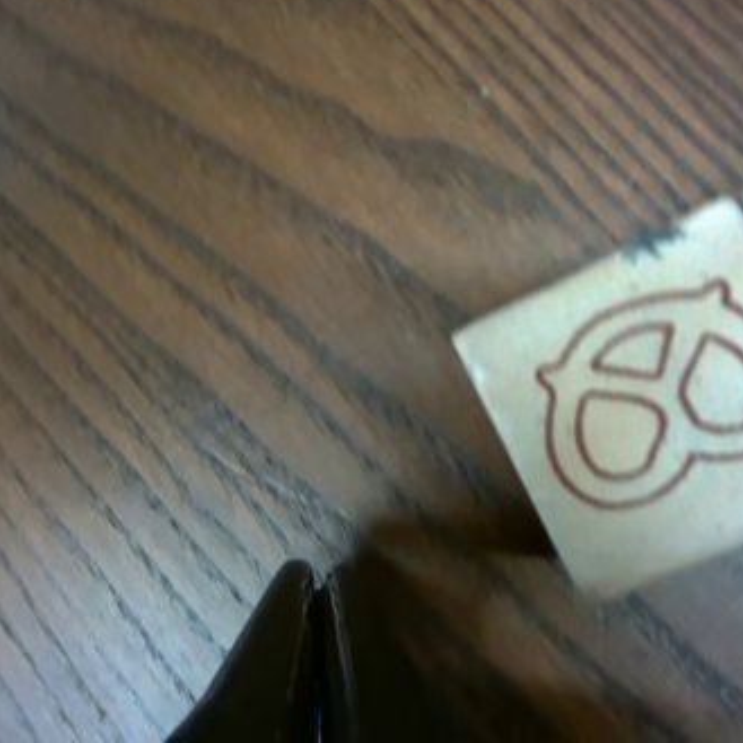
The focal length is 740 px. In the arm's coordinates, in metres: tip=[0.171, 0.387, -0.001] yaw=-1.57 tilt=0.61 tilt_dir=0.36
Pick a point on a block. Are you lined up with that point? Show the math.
Block: at (687, 425)
Where the gripper would land if it went straight down: (332, 587)
Gap right in the image: about 0.041 m
Gap up in the image: about 0.023 m
Image right, in the arm's axes = (cos(yaw), sin(yaw)) = (cos(-1.57), sin(-1.57)) = (0.001, -1.000)
Image up, in the arm's axes = (-sin(yaw), cos(yaw)) = (1.000, 0.001)
Move = gap right * image right + gap up * image up = 0.041 * (0.001, -1.000) + 0.023 * (1.000, 0.001) = (0.023, -0.041) m
Goal = tip + move = (0.171, 0.387) + (0.023, -0.041) = (0.194, 0.346) m
Length of the move = sqrt(0.023^2 + (-0.041)^2) = 0.047 m
Lined up (within 0.02 m)? 0.047 >= 0.02, so no
